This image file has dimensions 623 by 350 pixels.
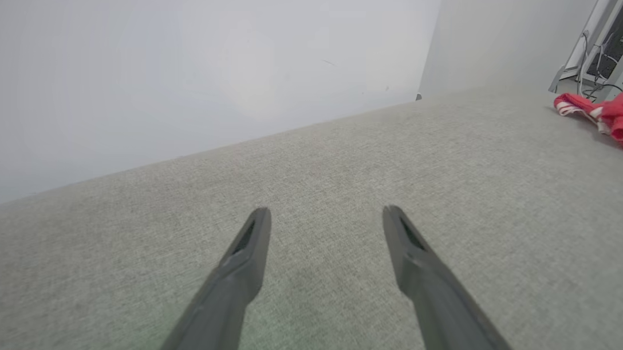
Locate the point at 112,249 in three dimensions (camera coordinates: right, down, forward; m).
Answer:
(-0.109, 0.041, 0.155)

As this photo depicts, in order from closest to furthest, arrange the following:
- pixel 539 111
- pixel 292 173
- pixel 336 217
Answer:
pixel 336 217 → pixel 292 173 → pixel 539 111

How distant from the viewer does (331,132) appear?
0.836 ft

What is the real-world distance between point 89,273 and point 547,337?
0.22 metres

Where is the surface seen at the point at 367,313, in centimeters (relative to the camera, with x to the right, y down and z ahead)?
(2.4, 6.1, 12.2)

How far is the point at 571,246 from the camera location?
0.14 m

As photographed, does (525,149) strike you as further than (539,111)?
No

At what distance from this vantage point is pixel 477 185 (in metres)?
0.19

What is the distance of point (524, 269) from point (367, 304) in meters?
0.09

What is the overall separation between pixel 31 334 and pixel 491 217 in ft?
0.79

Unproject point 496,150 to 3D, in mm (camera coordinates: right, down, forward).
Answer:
(155, -21, 222)

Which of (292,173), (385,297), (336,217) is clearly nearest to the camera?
(385,297)

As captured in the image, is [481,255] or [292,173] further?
[292,173]

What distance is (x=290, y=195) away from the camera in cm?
18.5

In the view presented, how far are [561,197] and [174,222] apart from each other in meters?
0.25

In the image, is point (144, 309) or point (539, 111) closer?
point (144, 309)

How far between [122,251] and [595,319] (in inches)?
9.38

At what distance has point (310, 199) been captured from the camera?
7.13 inches

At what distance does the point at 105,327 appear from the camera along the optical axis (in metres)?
0.12

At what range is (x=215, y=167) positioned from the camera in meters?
0.21

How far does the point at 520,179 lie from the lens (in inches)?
7.57

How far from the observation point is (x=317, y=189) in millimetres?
189

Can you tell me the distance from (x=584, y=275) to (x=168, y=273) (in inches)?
8.42
